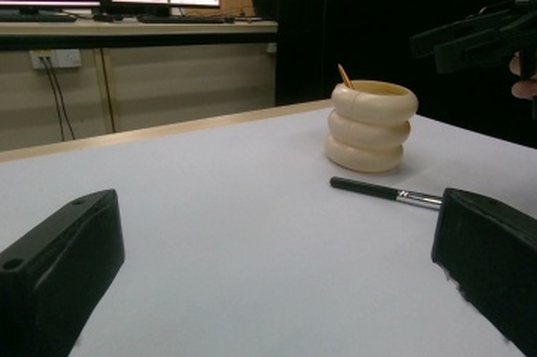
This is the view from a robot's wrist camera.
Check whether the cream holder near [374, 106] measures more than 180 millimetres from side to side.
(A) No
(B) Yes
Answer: (A)
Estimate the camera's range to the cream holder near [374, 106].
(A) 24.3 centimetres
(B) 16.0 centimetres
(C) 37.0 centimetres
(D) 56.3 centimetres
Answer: (C)
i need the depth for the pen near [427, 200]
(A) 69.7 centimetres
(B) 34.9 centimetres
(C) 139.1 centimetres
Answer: (B)
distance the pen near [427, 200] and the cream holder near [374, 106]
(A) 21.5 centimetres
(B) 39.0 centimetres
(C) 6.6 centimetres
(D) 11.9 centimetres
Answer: (D)
